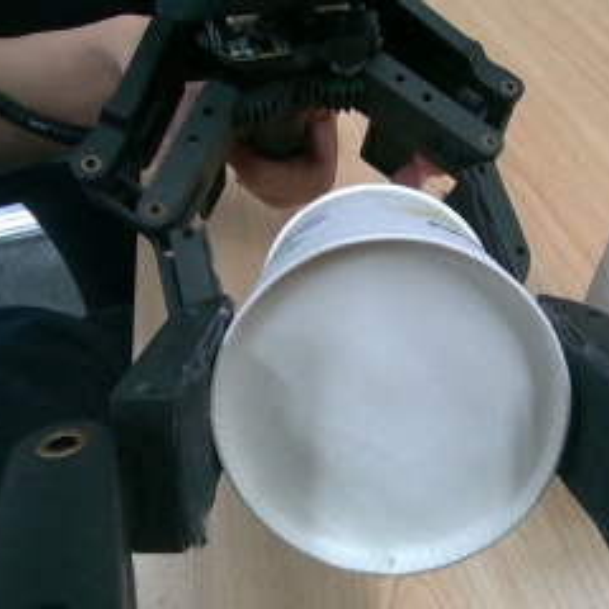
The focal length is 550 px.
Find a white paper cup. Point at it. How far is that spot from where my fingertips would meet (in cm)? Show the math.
Where the fingertips would meet: pixel (377, 336), depth: about 11.2 cm
White paper cup: pixel (392, 384), depth: about 8.1 cm
Forward = object depth - fingertip depth = 8.1 - 11.2 = -3.1 cm
Right of the fingertips: about 0.0 cm
Down from the fingertips: about 0.5 cm
Total distance = sqrt(forward^2 + right^2 + down^2) = sqrt((-3.1)^2 + 0.0^2 + 0.5^2) = 3.1 cm
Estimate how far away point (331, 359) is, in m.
0.080
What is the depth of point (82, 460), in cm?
6.3
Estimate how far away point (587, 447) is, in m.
0.082
